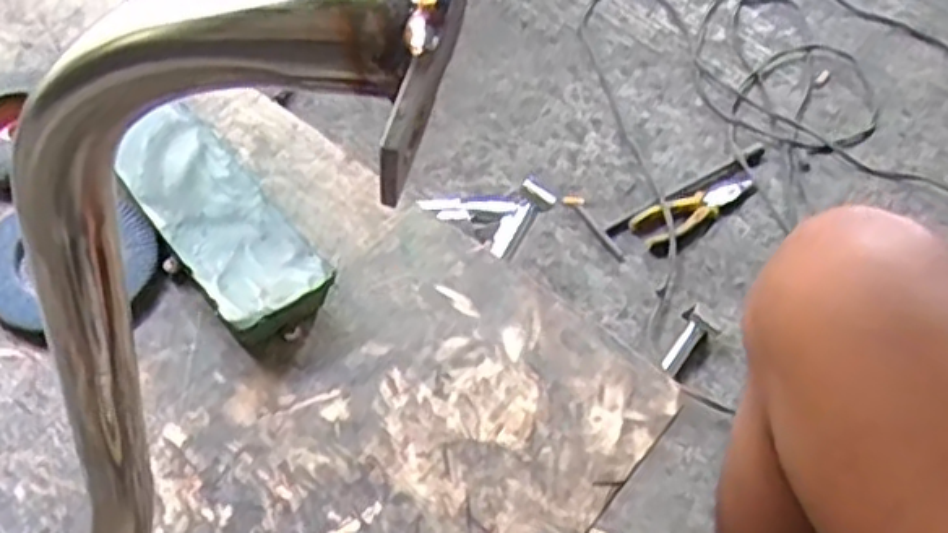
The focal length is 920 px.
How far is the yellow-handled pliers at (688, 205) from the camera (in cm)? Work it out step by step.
Opposite edges: (631, 231), (753, 185)
Real span across the view ~ 16.1 cm
Apparent span = sqrt((753 - 631)**2 + (231 - 185)**2) = 130 px
Depth = focal length * real span / apparent span = 920 * 16.1 / 130 = 113.9 cm
